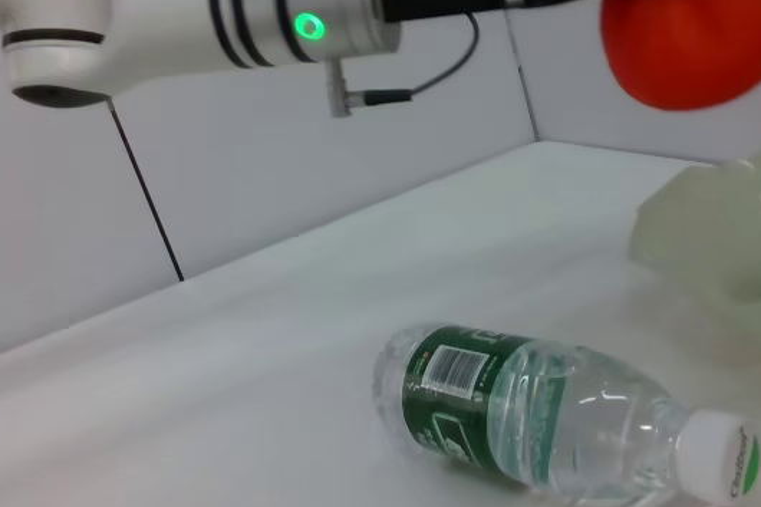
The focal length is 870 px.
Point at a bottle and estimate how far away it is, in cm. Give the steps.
Position in the image: (566, 415)
Endpoints: (542, 493), (589, 350)
Span in pixels = √((589 − 542)² + (493 − 350)²) = 151 px
Real span ≈ 6.1 cm
Distance = focal length × real span ÷ span in pixels = 870 × 6.1 ÷ 151 = 35.1 cm
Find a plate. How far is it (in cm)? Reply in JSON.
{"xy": [760, 230], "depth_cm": 51.4}
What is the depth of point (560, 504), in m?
0.360
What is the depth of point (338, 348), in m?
0.575
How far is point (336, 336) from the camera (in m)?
0.595
